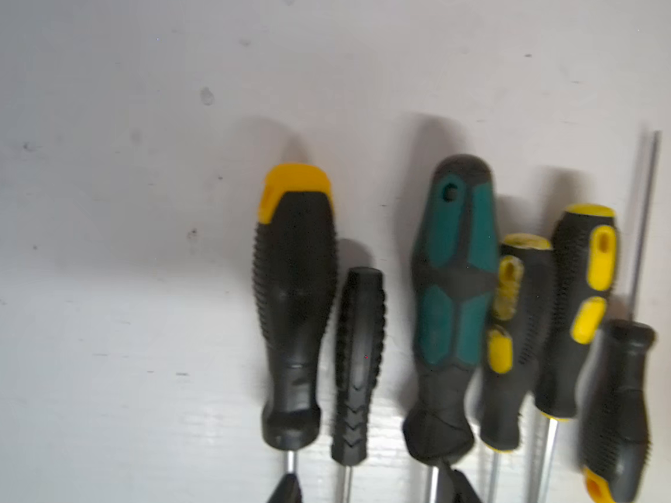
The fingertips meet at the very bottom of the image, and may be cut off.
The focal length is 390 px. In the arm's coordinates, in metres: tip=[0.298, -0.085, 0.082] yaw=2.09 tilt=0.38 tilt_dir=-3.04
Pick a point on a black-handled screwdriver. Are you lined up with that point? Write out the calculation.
Black-handled screwdriver: at (519, 310)
Where the gripper would land: (346, 390)
Gap right in the picture ≈ 0.063 m
Gap up in the picture ≈ 0.029 m
Picture right, in the arm's axes = (cos(yaw), sin(yaw)) = (cos(2.09), sin(2.09)) = (-0.496, 0.868)
Picture up, in the arm's axes = (-sin(yaw), cos(yaw)) = (-0.868, -0.496)
Move = gap right · picture right + gap up · picture up = 0.063 · (-0.496, 0.868) + 0.029 · (-0.868, -0.496) = (-0.056, 0.040) m
New position = tip + move = (0.298, -0.085) + (-0.056, 0.040) = (0.242, -0.045) m
Length of the move = √((-0.056)² + 0.040²) = 0.069 m
Lined up (within 0.02 m)? 0.069 ≥ 0.02, so no
